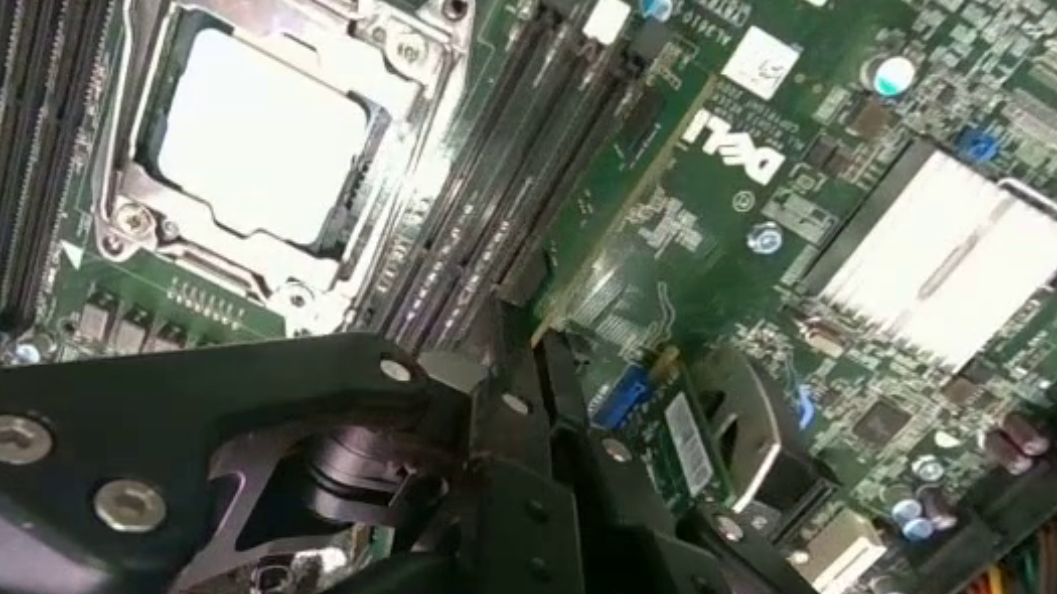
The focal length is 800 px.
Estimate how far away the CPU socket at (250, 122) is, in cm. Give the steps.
Real size ≈ 7.4 cm
Opposite edges: (115, 83), (415, 170)
Size in pixels = sqrt((415 - 115)^2 + (170 - 83)^2) = 312 px
Distance = focal length * real size / size in pixels = 800 * 7.4 / 312 = 19.0 cm
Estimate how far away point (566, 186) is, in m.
0.19
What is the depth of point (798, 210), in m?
0.20
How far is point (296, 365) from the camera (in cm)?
10.7
